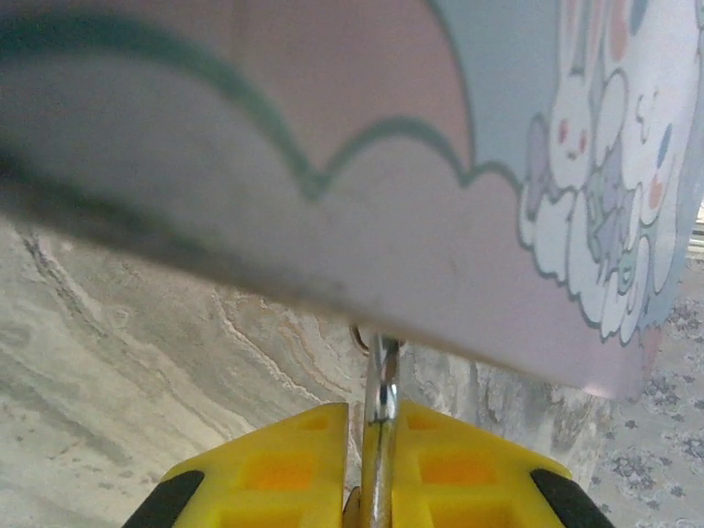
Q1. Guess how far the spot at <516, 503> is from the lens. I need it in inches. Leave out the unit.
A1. 2.2

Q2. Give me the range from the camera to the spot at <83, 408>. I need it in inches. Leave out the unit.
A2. 3.3

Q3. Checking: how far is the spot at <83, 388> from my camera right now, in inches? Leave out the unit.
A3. 3.3

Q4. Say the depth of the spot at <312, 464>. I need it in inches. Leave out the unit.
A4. 2.6

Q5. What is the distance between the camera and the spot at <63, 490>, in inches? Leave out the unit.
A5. 3.3

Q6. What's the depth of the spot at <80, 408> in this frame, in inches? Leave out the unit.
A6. 3.3

